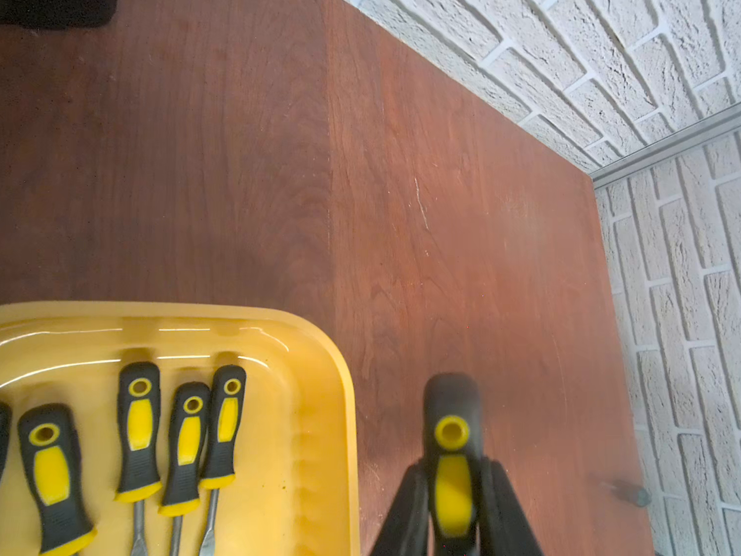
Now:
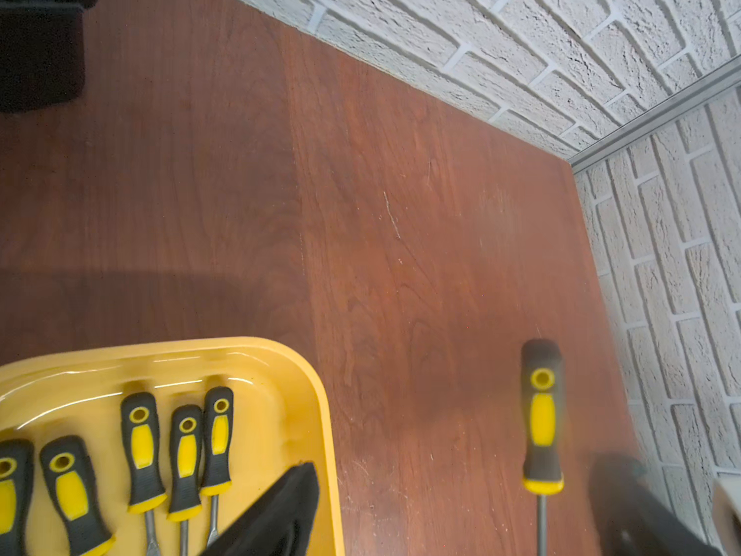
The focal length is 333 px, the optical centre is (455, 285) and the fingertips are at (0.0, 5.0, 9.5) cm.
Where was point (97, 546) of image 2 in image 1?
[75, 539]
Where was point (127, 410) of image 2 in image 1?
[127, 380]
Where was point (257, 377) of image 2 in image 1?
[273, 359]
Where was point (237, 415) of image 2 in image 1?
[247, 399]
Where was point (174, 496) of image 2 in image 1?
[169, 486]
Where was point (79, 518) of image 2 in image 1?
[57, 504]
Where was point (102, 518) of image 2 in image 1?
[84, 506]
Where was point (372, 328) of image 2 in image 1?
[394, 321]
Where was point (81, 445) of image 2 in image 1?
[68, 416]
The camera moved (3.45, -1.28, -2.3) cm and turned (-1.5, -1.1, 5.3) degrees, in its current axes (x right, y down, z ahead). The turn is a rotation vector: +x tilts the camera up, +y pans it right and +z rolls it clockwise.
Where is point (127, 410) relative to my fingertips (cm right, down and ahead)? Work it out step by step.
Same point in image 1: (127, 380)
Lens distortion: small
Corrected for the turn = (127, 380) rotated by (1.5, 1.1, -5.3) degrees = (151, 398)
Shift in x = 151 - 127 = 24 px
Pixels from centre = 151 - 455 = -304 px
Depth = (focal length · move right - pixels from centre · move ahead) / shift = (333 · 3.45 - (-304) · (-2.3)) / 24 = (1148.85 - 699.2) / 24 = 449.65 / 24 = 18.7 cm
Right of the camera ≈ -18.5 cm
Down from the camera ≈ 6.6 cm
Offset = (right, down, depth) - fingertips = (-18.5, 6.6, 18.7) - (0.0, 5.0, 9.5) = (-18.5, 1.6, 9.2) cm
Between the fingers? no
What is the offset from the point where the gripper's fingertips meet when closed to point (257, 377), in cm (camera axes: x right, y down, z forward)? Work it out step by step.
Same point in image 1: (273, 359)
Lens distortion: small
Corrected for the turn = (273, 359) rotated by (1.5, 1.1, -5.3) degrees = (289, 365)
Shift in x = 289 - 257 = 32 px
Pixels from centre = 289 - 455 = -166 px
Depth = (focal length · move right - pixels from centre · move ahead) / shift = (333 · 3.45 - (-166) · (-2.3)) / 32 = (1148.85 - 381.8) / 32 = 767.05 / 32 = 24.0 cm
Right of the camera ≈ -14.3 cm
Down from the camera ≈ 6.2 cm
Offset = (right, down, depth) - fingertips = (-14.3, 6.2, 24.0) - (0.0, 5.0, 9.5) = (-14.3, 1.2, 14.5) cm
Between the fingers? no
